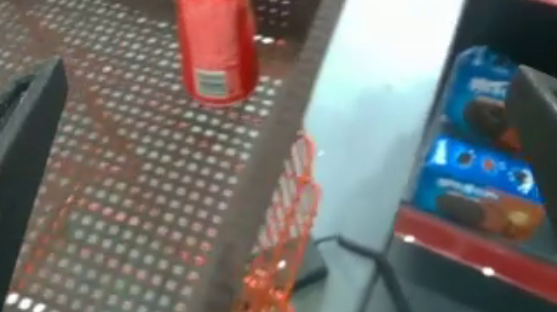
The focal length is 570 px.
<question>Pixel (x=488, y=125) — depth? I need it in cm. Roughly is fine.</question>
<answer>69 cm or so.</answer>
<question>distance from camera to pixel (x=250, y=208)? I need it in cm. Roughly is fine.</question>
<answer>About 33 cm.</answer>
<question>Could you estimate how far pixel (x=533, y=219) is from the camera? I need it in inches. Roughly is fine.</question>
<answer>Close to 26 in.</answer>
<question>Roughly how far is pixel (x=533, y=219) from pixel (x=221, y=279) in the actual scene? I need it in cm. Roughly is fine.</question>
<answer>I'd say 47 cm.</answer>
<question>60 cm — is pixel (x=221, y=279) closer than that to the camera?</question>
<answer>Yes.</answer>
